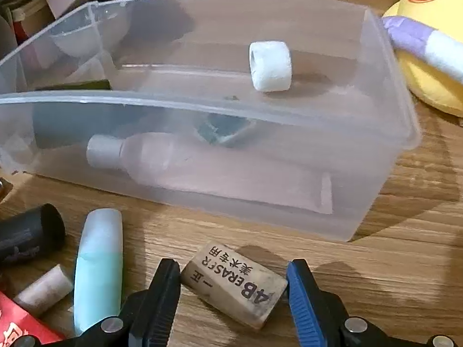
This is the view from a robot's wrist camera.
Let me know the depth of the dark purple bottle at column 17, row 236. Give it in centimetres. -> Around 12.9 cm
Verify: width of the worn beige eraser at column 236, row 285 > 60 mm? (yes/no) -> No
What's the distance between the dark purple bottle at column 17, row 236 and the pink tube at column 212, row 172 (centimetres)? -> Around 11.0 cm
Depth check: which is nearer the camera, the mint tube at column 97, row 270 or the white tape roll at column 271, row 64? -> The mint tube
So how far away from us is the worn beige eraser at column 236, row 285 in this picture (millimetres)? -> Around 115 mm
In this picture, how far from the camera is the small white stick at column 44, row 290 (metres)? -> Around 0.122 m
